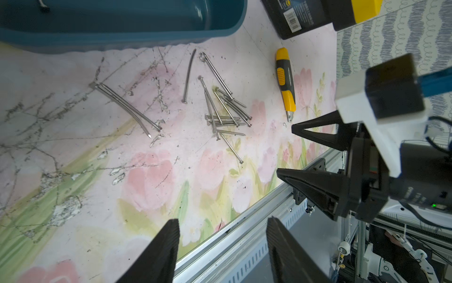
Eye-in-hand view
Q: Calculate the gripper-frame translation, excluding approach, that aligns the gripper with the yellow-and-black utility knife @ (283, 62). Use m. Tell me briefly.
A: About 0.126m to the right and 0.070m up.
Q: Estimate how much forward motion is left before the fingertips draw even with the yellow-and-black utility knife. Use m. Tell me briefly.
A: 0.298m forward.
